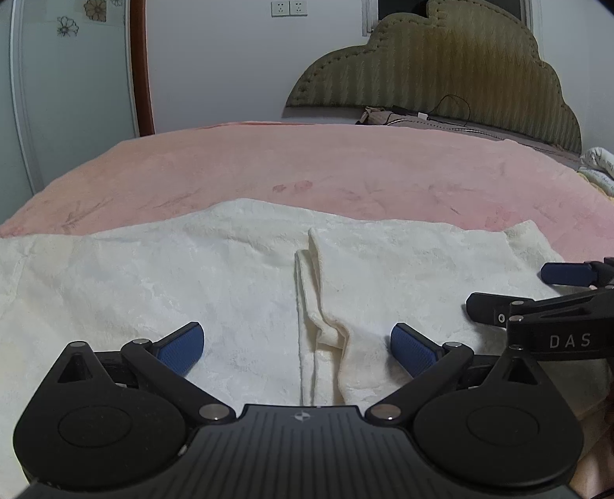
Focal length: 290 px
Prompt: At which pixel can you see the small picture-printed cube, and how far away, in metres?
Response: No small picture-printed cube in view.

Prompt: If you measured straight from the point at (185, 46) to the point at (480, 73) with a ruler, what would you get?
Response: About 1.540 m.

Prompt: Can you estimate how far the point at (306, 390) is from the point at (312, 80)?
Response: About 1.436 m.

Prompt: Find the cream white pants and give the pixel.
Response: (148, 276)

